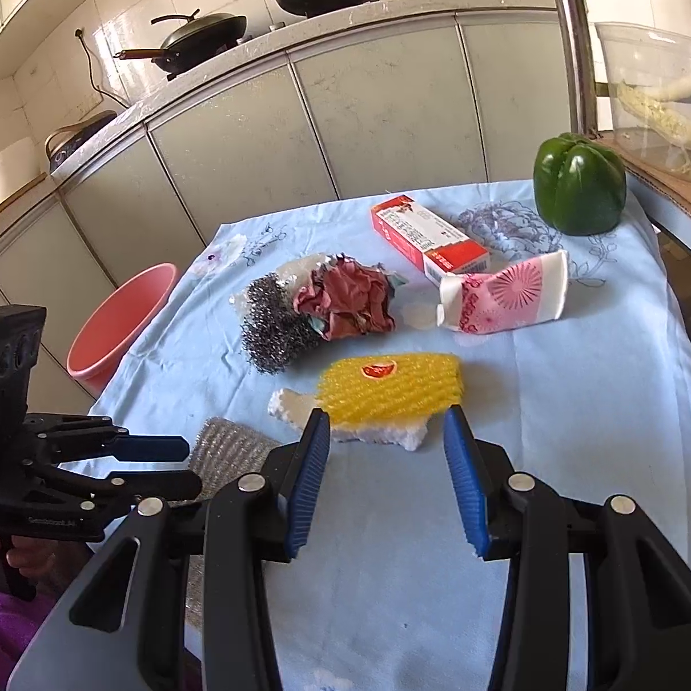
From the camera's view, does putting your hand on the right side of the yellow sponge and pushing move the yellow sponge toward the crushed pink paper cup?
=> no
Of the left or right border of the picture, which does the crushed pink paper cup sit nearer to?
=> right
